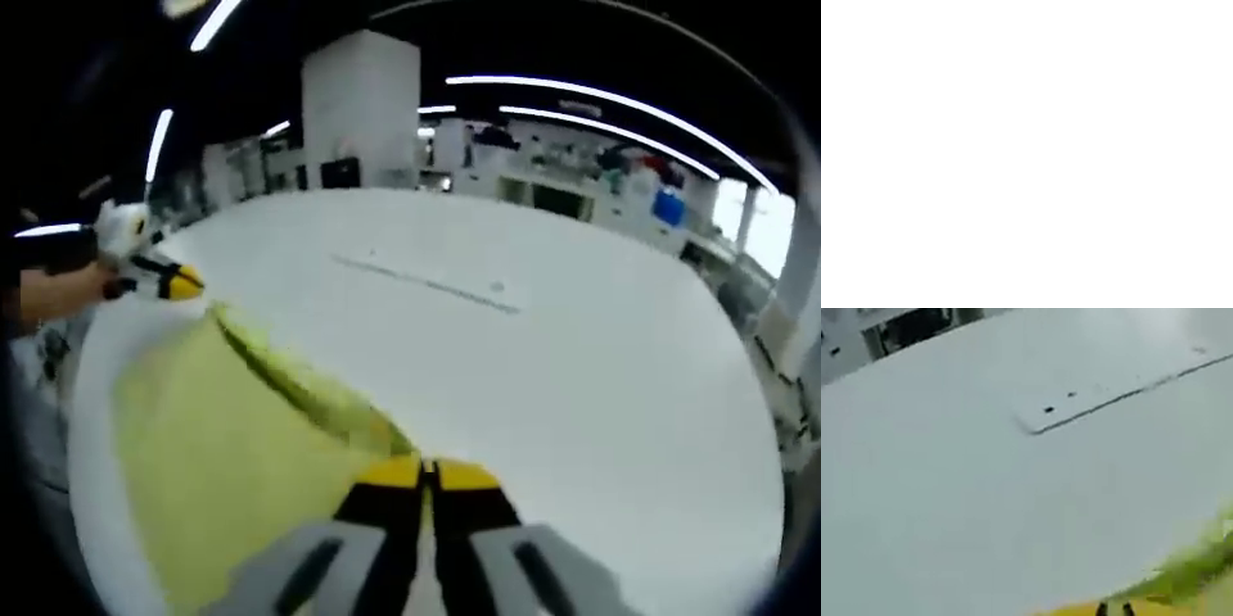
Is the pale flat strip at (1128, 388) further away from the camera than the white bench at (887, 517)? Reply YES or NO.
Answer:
YES
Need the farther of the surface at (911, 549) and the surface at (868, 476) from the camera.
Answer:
the surface at (868, 476)
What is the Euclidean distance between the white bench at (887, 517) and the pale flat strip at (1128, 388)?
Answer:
27.0 cm
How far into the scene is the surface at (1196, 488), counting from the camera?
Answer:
21.0 cm
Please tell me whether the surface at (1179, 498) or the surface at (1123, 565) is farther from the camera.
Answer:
the surface at (1179, 498)
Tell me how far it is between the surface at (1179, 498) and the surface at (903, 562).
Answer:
19.7 cm
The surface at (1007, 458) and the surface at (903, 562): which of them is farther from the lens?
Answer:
the surface at (1007, 458)
